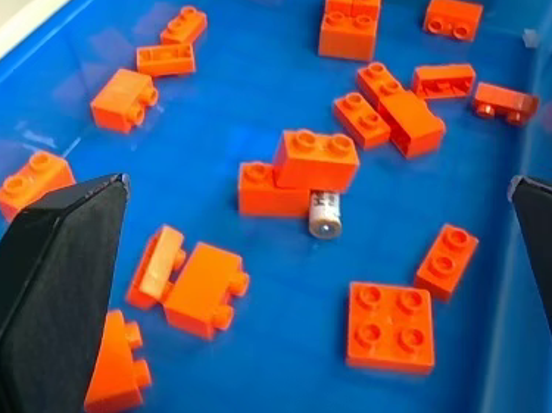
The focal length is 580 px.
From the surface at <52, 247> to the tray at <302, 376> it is 156 mm.
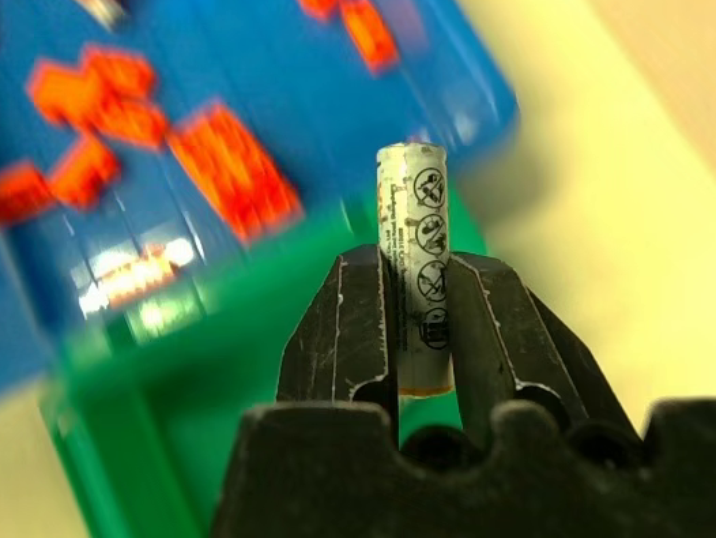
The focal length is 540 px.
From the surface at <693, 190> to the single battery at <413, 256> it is 223 mm.
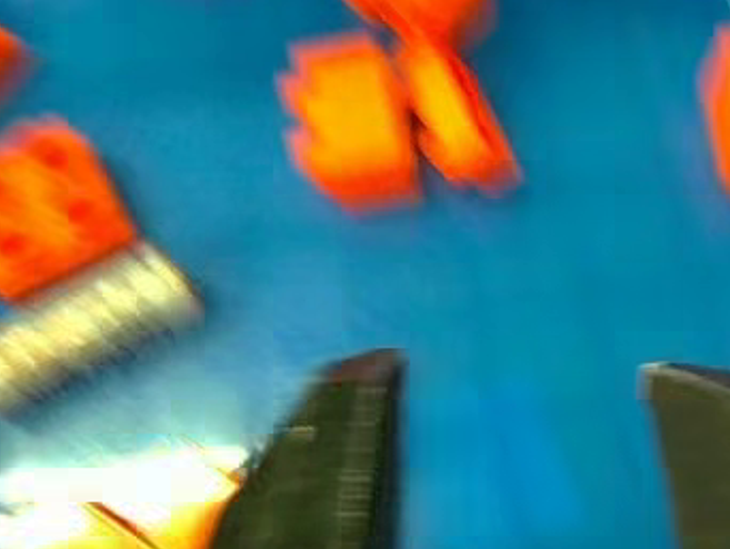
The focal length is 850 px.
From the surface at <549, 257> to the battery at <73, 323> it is 107 mm.
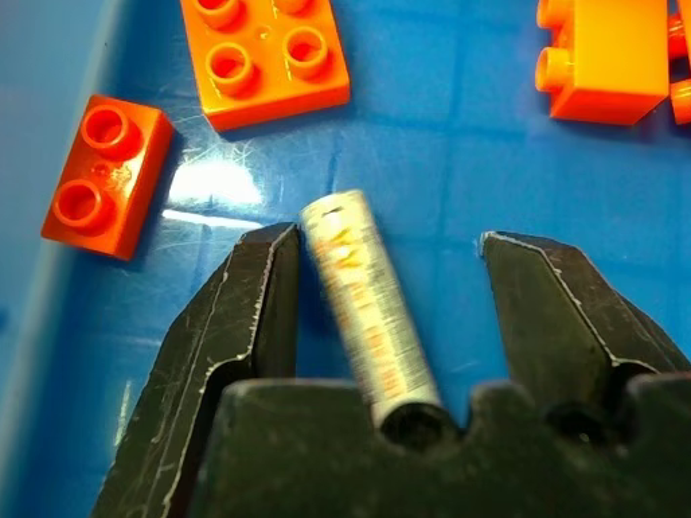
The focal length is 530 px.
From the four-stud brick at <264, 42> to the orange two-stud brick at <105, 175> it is 42 mm.
